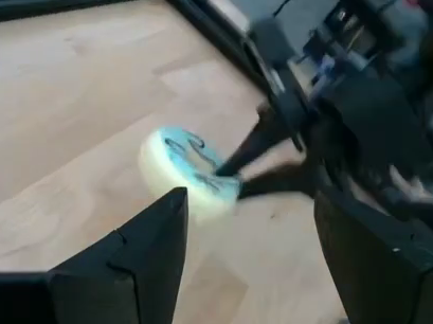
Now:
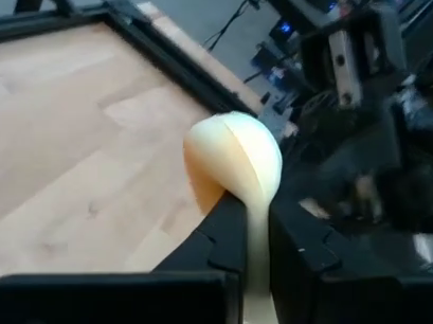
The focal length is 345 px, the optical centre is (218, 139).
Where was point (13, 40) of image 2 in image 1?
[83, 8]
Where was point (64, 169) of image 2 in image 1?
[122, 126]
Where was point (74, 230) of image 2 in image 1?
[129, 179]
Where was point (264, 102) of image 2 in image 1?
[313, 83]
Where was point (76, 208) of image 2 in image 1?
[132, 160]
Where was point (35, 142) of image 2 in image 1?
[99, 100]
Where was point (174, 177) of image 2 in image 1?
[220, 144]
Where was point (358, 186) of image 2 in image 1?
moved
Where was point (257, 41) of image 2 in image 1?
[310, 27]
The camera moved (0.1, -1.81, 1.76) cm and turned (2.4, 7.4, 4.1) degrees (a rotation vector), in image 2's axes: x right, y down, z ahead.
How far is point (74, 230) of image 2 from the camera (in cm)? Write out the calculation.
Same point in image 1: (129, 179)
Lens distortion: small
With the camera's turn undone = (129, 179) rotated by (-2.4, -7.4, -4.1) degrees = (83, 204)
Parallax in y = 204 - 230 = -26 px
Pixels from centre = 204 - 139 = 65 px
Depth = (focal length · move down - pixels from centre · move ahead) / parallax = (345 · (-1.81) - 65 · 1.76) / (-26) = (-624.45 - 114.4) / (-26) = -738.85 / (-26) = 28.4 cm
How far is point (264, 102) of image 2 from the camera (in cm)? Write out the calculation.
Same point in image 1: (313, 83)
Lens distortion: small
With the camera's turn undone = (313, 83) rotated by (-2.4, -7.4, -4.1) degrees = (263, 94)
Parallax in y = 94 - 102 = -8 px, too small to triangulate
Depth by eye ≈ 64.0 cm
